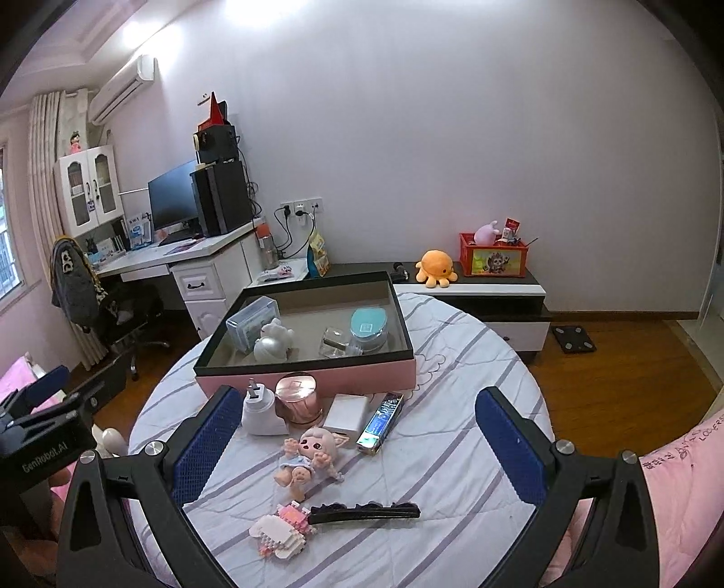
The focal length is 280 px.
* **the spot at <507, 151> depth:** 44 in.
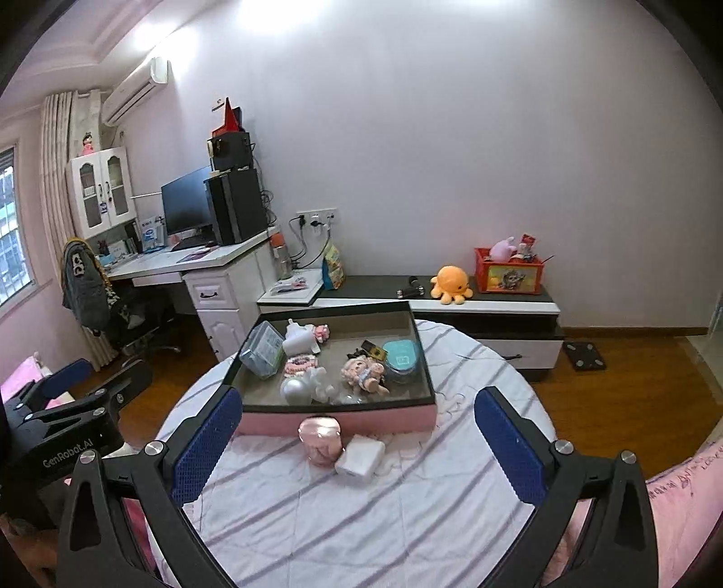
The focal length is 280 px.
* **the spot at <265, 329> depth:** 18 in.
